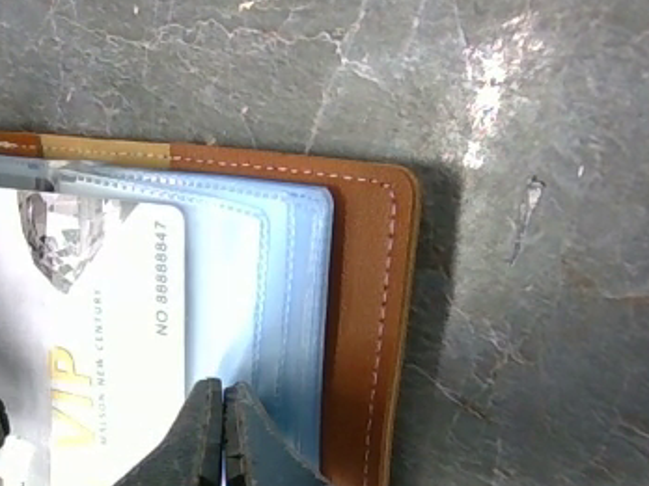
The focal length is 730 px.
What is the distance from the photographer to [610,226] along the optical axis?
11.6 cm

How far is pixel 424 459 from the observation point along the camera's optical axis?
137 millimetres

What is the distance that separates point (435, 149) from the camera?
0.128 m

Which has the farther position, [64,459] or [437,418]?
[64,459]

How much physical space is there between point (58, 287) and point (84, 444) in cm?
3.9

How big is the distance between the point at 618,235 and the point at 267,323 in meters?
0.062

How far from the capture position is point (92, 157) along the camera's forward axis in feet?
0.549

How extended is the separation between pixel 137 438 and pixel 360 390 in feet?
0.195

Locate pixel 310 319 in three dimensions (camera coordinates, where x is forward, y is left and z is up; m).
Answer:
(0.134, 0.003, -0.014)

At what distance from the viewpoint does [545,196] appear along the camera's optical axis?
0.394 feet

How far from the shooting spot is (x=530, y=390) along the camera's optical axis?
125mm

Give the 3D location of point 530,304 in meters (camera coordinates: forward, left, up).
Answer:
(0.123, -0.033, -0.010)

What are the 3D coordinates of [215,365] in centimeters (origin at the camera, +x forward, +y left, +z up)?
(14.8, 2.2, -2.5)

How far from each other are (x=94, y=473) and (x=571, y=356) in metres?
0.114

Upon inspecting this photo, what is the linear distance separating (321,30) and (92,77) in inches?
2.42

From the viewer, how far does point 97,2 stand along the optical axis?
0.163 m

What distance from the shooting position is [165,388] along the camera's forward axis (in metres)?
0.155

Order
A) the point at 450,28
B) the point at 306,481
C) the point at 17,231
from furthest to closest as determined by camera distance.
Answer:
the point at 17,231 > the point at 450,28 > the point at 306,481

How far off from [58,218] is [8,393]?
0.052 m

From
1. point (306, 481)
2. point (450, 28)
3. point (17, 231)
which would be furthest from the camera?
point (17, 231)

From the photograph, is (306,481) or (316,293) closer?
(306,481)

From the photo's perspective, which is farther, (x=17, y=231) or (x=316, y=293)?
(x=17, y=231)

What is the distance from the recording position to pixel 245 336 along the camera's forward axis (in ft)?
0.468
